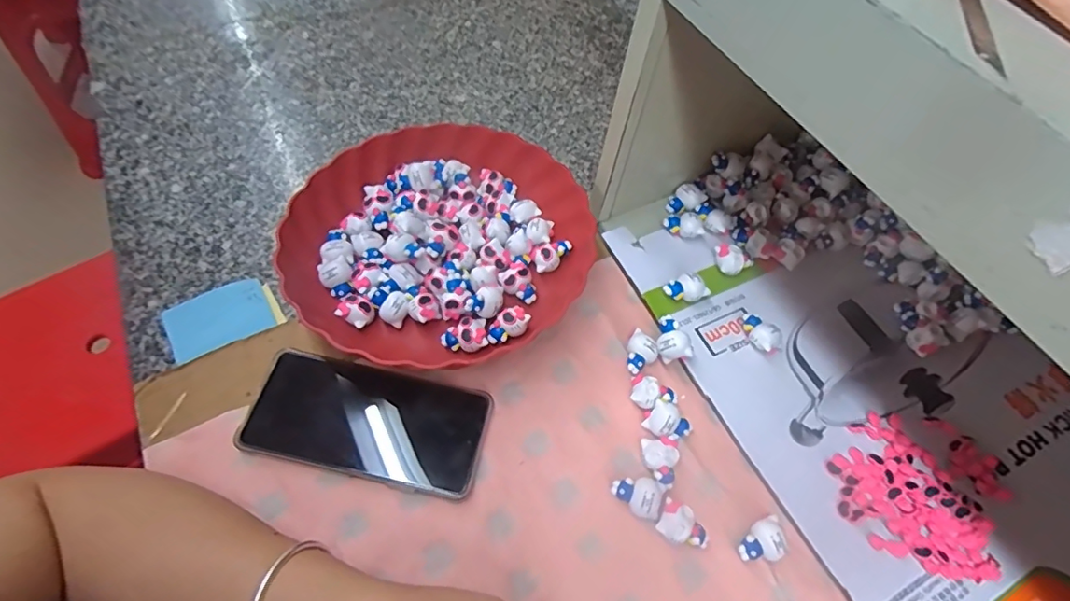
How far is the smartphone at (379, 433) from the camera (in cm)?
38.7
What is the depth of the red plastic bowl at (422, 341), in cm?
46.0
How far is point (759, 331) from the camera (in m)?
0.422
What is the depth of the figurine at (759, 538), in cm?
36.0
